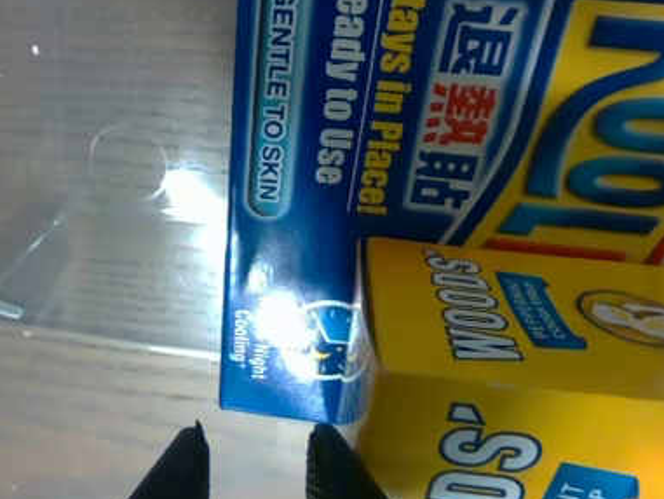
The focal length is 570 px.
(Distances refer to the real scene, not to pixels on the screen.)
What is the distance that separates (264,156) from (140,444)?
0.118 meters

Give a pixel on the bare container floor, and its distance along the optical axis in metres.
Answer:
[20,159], 0.136 metres

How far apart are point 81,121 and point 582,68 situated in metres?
0.107

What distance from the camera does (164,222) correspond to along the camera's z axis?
0.143m

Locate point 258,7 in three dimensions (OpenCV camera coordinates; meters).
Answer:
(-0.012, -0.039, 0.091)

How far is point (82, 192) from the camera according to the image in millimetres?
140

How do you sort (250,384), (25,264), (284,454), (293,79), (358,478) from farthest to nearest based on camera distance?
(284,454) → (25,264) → (250,384) → (293,79) → (358,478)

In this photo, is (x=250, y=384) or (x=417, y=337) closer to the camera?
(x=417, y=337)

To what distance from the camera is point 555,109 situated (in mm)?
100

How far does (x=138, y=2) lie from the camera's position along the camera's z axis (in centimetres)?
12.2

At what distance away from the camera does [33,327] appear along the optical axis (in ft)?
0.512

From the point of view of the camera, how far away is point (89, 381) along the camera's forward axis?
0.164 meters

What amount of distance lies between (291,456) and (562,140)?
0.122 meters

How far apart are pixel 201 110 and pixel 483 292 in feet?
0.252

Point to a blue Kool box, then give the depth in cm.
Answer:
(405, 143), 10.2 cm

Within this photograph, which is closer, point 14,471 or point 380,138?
point 380,138

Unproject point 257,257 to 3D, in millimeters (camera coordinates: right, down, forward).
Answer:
(-15, 2, 111)

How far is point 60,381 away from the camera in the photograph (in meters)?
0.164

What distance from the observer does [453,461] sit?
8.3 cm
